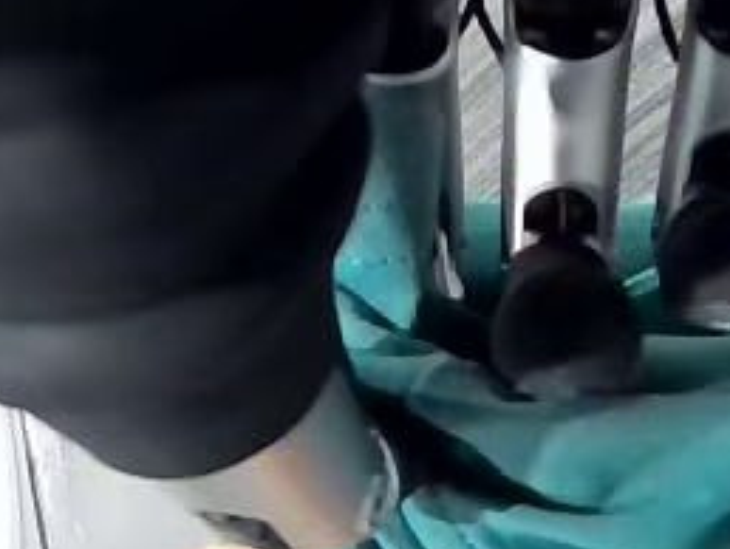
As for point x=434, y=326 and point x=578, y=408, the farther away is point x=434, y=326.
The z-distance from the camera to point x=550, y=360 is 10.2 centimeters.
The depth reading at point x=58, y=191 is 5.5 centimeters.
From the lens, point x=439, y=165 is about 12.2 centimeters away.
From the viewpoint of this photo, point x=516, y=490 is 10.8 centimeters away.
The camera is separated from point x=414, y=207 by 12.0 centimeters.
